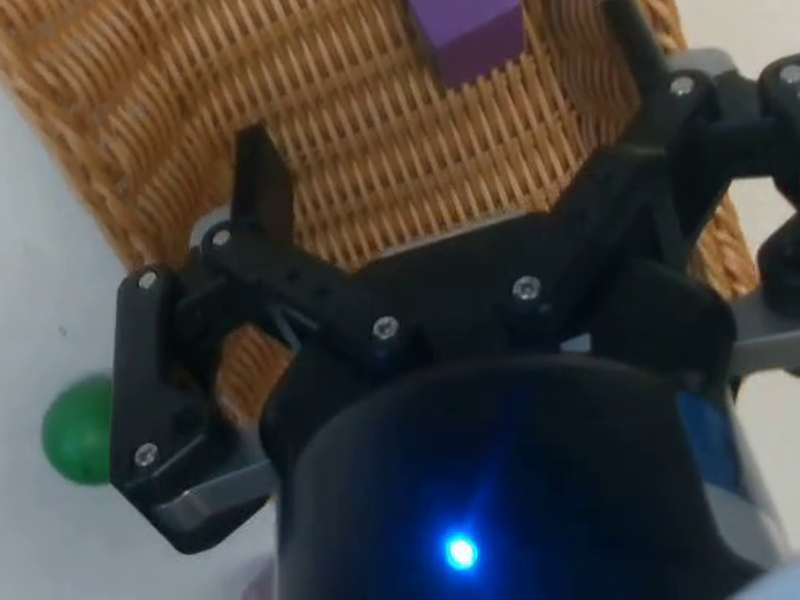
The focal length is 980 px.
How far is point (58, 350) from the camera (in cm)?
42.7
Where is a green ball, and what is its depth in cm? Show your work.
Pixel: (76, 421)
Edge pixels: (76, 383), (76, 483)
Span in pixels = 483 − 383 = 100 px
Physical span ≈ 4.1 cm
Depth = focal length × physical span / span in pixels = 980 × 4.1 / 100 = 40.2 cm
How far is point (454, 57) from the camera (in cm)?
31.8
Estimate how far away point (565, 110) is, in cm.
35.9
